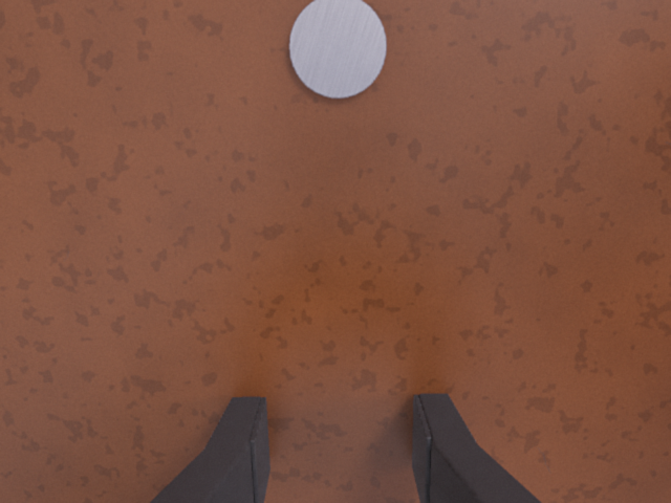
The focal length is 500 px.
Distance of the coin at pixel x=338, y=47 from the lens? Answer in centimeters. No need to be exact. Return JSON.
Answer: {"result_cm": 12}
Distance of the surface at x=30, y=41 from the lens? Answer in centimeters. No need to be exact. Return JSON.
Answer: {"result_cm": 12}
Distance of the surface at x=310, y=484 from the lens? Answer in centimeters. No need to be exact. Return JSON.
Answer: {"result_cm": 15}
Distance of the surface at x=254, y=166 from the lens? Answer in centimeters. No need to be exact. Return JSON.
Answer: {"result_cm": 12}
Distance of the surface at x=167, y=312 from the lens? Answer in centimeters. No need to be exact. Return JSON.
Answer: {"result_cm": 13}
